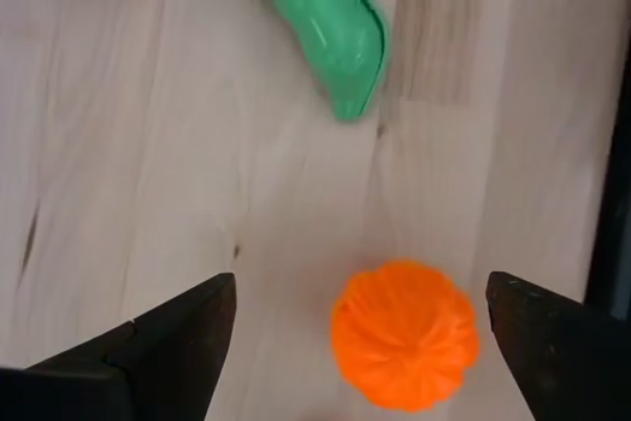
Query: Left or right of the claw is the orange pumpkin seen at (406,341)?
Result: right
